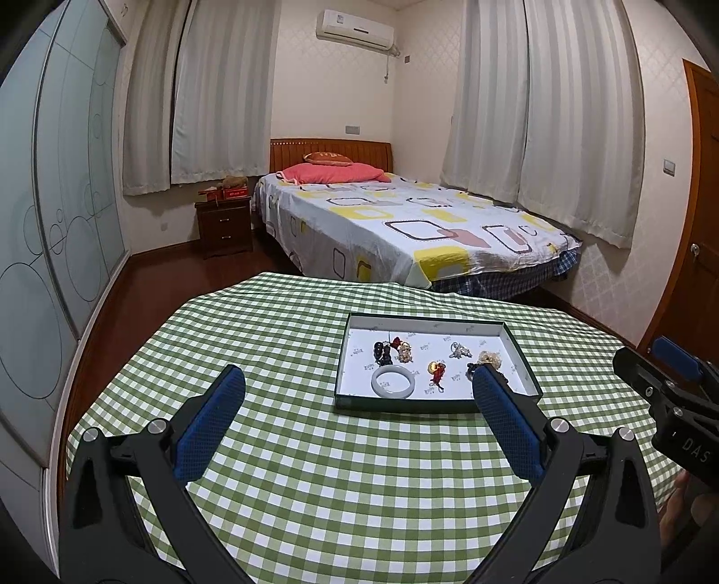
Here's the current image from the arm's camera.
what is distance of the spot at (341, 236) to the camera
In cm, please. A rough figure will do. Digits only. 102
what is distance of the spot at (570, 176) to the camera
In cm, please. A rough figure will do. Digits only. 121
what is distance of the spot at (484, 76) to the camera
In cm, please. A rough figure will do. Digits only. 145
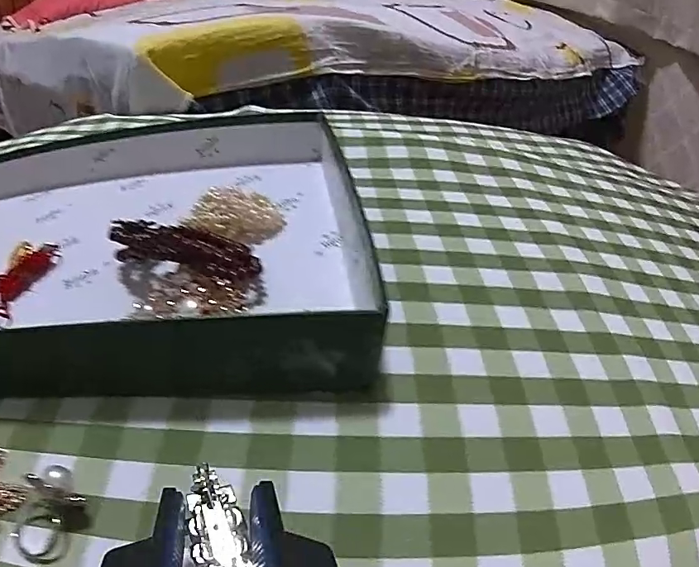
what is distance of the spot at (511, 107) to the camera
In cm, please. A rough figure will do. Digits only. 92
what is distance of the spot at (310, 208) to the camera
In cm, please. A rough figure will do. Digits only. 27
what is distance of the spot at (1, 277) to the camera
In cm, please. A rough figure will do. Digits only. 20
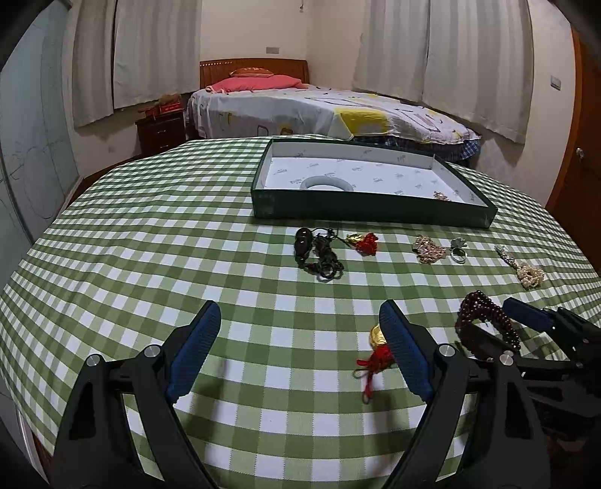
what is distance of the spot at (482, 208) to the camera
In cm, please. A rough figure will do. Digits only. 23
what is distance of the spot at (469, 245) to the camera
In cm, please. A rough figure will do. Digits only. 22
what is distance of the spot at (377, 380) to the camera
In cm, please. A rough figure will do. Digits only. 12
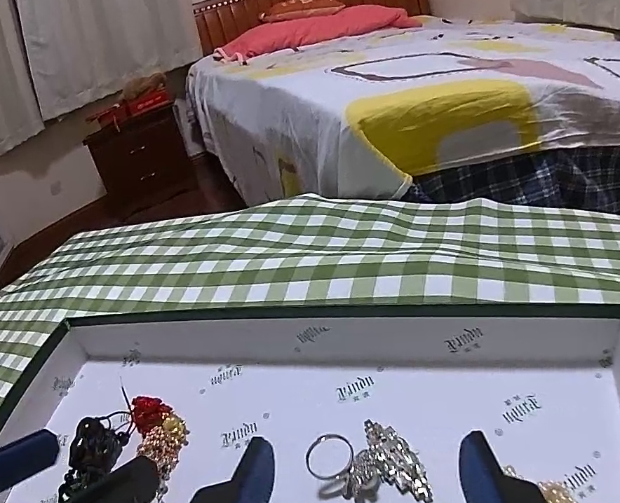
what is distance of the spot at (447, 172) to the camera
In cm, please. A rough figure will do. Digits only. 41
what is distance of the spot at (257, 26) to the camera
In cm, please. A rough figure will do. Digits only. 209
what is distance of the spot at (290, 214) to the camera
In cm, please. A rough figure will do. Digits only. 37
